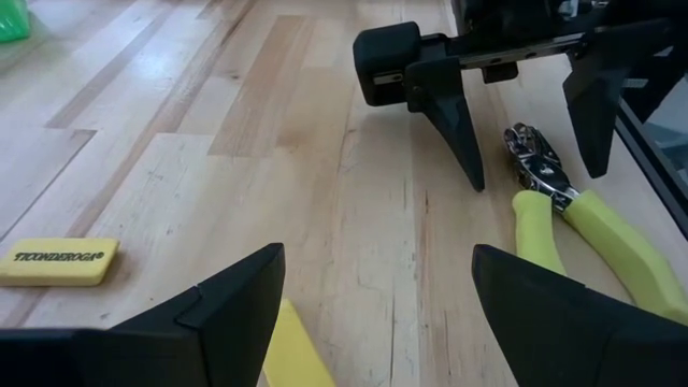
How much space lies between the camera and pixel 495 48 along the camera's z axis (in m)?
0.20

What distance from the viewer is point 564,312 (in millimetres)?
67

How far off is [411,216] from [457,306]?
0.05 meters

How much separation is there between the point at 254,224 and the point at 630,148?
238 millimetres

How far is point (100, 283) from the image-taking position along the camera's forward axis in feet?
0.55

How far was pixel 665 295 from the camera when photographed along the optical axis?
139mm

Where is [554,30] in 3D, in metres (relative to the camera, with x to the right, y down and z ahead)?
(0.118, -0.095, 0.197)

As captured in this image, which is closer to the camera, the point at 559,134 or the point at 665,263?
the point at 665,263

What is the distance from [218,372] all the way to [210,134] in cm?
20.2

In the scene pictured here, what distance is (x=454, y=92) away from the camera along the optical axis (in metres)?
0.20

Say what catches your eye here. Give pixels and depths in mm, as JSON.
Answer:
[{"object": "yellow block", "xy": [59, 261], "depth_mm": 163}]

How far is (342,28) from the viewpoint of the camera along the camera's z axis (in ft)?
1.12

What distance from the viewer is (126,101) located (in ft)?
0.88

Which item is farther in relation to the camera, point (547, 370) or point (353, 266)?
point (353, 266)

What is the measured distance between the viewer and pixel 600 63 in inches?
7.21

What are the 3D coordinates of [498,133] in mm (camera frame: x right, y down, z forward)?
(102, -43, 233)

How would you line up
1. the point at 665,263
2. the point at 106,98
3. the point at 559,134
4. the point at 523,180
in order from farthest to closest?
the point at 106,98 → the point at 559,134 → the point at 523,180 → the point at 665,263

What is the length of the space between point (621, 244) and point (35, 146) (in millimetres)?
351
